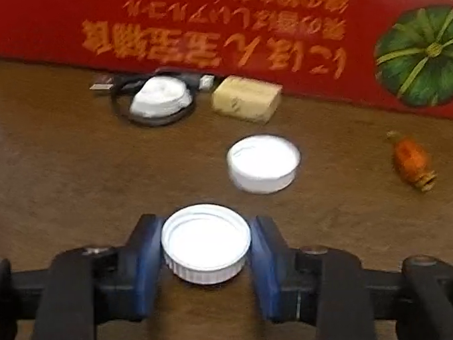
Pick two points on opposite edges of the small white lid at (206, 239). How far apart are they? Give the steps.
Real span ≈ 2.6 cm
Edge pixels: (206, 204), (206, 284)
Span in pixels = 284 - 204 = 80 px
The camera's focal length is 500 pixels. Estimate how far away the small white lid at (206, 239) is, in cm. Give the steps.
Distance from the camera = focal length * real span / span in pixels = 500 * 2.6 / 80 = 16.2 cm
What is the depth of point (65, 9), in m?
0.290
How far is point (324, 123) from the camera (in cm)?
26.0
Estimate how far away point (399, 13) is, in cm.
23.7
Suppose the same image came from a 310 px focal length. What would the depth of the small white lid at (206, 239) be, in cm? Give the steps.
Distance from the camera = focal length * real span / span in pixels = 310 * 2.6 / 80 = 10.1 cm
